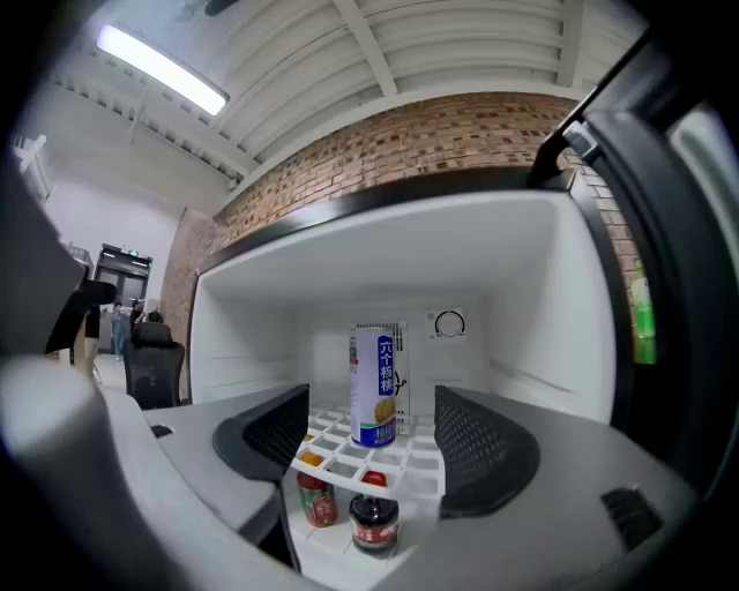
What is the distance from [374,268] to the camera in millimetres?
160

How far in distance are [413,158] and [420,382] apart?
2.869 ft

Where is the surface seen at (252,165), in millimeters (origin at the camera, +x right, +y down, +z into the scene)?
(-1289, -1451, 1395)

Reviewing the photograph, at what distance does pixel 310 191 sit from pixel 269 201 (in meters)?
0.41

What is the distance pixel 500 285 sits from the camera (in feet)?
0.56

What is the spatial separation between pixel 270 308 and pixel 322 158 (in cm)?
110.4

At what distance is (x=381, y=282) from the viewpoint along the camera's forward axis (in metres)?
0.19

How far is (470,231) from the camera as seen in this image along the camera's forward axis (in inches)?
3.89

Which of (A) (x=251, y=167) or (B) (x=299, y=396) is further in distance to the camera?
(A) (x=251, y=167)

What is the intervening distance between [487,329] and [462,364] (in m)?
0.06

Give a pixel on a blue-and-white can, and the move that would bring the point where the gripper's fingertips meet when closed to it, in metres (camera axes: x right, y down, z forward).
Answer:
(374, 386), offset (0.010, 0.034, 0.058)

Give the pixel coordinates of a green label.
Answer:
(310, 498)

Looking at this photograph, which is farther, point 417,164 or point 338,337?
point 417,164

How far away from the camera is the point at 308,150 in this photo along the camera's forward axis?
100.3 centimetres

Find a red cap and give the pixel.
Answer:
[374, 478]

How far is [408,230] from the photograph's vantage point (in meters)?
0.10

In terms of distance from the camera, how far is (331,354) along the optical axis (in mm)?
319

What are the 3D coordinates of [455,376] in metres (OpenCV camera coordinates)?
(0.128, 0.118, 0.236)

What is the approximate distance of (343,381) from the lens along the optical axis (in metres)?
0.30

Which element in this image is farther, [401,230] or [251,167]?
[251,167]
